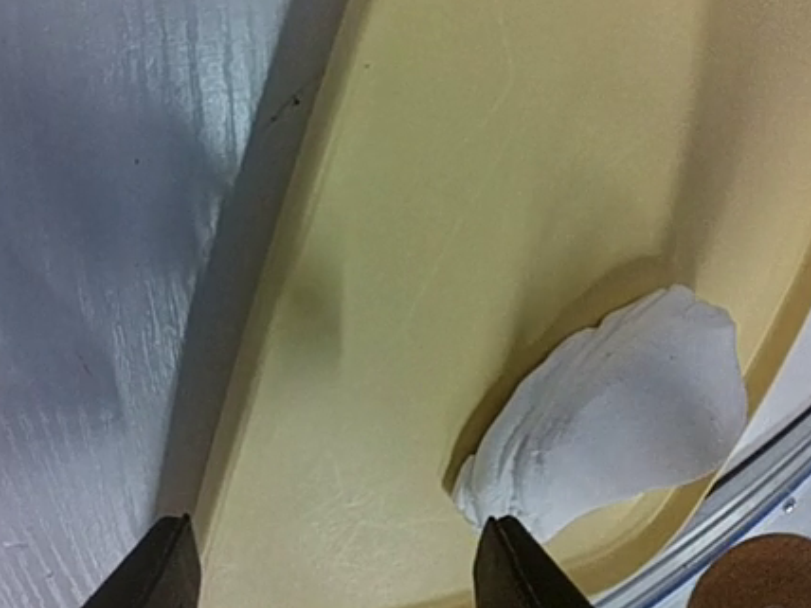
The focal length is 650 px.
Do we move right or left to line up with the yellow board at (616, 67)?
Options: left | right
right
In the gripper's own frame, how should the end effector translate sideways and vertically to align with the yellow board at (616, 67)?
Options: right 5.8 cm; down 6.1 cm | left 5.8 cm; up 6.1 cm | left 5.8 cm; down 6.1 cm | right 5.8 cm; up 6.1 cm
right 5.8 cm; up 6.1 cm
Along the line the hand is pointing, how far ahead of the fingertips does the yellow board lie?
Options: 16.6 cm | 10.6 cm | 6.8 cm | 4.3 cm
6.8 cm
